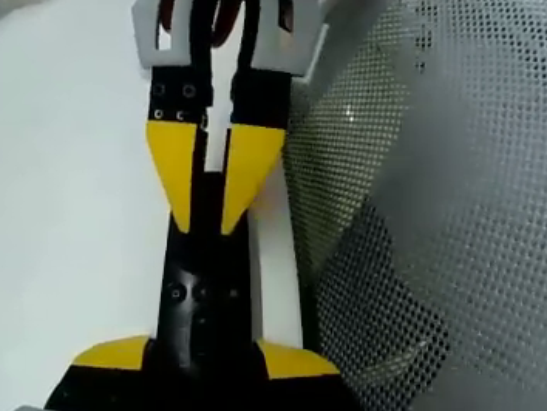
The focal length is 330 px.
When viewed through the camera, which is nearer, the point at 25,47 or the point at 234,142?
the point at 234,142

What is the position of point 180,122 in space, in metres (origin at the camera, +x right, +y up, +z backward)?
(-0.036, 0.033, -0.122)

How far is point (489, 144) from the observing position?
129mm

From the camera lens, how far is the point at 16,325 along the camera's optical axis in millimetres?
110

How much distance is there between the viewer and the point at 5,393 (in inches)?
3.51

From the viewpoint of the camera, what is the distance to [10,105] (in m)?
0.20

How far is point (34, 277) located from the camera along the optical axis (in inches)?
4.98

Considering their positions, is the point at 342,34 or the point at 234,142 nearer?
the point at 234,142

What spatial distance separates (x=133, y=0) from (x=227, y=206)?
409mm

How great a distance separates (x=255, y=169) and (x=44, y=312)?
11.7cm

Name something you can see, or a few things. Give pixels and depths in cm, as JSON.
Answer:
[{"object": "remote", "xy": [204, 314], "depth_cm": 11.9}]

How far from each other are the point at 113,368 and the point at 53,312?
2.84 inches

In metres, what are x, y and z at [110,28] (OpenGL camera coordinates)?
(-0.179, 0.202, -0.298)

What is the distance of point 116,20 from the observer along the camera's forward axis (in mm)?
314

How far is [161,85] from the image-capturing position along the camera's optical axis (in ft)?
0.39

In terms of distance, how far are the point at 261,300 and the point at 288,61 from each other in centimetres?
10.2

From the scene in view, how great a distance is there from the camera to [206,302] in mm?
123

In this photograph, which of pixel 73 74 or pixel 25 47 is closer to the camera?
pixel 73 74
